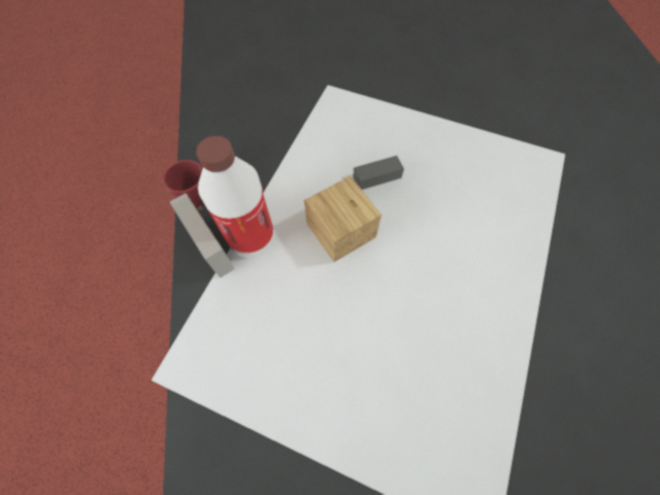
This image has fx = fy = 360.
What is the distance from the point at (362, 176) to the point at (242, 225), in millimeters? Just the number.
178
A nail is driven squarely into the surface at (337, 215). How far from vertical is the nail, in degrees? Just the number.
0
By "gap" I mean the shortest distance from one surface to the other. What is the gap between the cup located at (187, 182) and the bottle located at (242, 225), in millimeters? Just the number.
48
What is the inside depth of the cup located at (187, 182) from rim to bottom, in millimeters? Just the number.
42
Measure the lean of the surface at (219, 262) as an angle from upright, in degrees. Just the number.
0
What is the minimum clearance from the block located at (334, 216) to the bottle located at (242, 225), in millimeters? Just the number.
42
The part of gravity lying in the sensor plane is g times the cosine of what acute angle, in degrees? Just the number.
64
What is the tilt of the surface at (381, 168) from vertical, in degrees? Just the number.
89
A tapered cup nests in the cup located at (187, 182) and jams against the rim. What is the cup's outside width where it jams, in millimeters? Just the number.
45
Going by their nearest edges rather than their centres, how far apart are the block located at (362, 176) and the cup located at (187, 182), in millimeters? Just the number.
190
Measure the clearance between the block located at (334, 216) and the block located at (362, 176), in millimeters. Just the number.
22
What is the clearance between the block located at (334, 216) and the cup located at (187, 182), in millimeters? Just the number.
132
